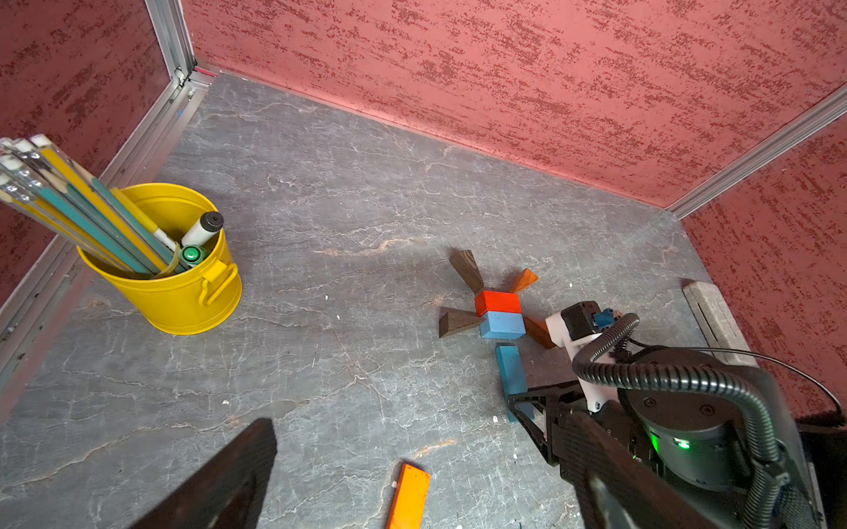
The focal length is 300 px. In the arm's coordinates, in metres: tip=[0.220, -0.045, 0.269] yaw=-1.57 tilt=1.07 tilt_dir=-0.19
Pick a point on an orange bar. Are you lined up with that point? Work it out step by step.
Orange bar: pixel (501, 302)
Spot straight below the gripper: (337, 455)
Gap right in the picture ≈ 0.205 m
Gap up in the picture ≈ 0.179 m
Picture right, in the arm's axes = (cos(yaw), sin(yaw)) = (cos(-1.57), sin(-1.57)) = (0.001, -1.000)
Picture up, in the arm's axes = (-sin(yaw), cos(yaw)) = (1.000, 0.001)
Move = gap right × picture right + gap up × picture up = 0.205 × (0.001, -1.000) + 0.179 × (1.000, 0.001) = (0.179, -0.205) m
New position = tip + move = (0.220, -0.045) + (0.179, -0.205) = (0.399, -0.250) m
Distance to move = √(0.179² + (-0.205)²) = 0.272 m
Lined up (within 0.02 m)? 0.272 ≥ 0.02, so no
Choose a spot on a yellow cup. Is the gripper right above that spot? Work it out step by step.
Yellow cup: pixel (186, 302)
Spot straight below the gripper: (337, 455)
Gap right in the picture ≈ -0.152 m
Gap up in the picture ≈ 0.105 m
Picture right, in the arm's axes = (cos(yaw), sin(yaw)) = (cos(-1.57), sin(-1.57)) = (0.001, -1.000)
Picture up, in the arm's axes = (-sin(yaw), cos(yaw)) = (1.000, 0.001)
Move = gap right × picture right + gap up × picture up = -0.152 × (0.001, -1.000) + 0.105 × (1.000, 0.001) = (0.105, 0.152) m
New position = tip + move = (0.220, -0.045) + (0.105, 0.152) = (0.325, 0.107) m
Distance to move = √(0.105² + 0.152²) = 0.185 m
Lined up (within 0.02 m)? 0.185 ≥ 0.02, so no
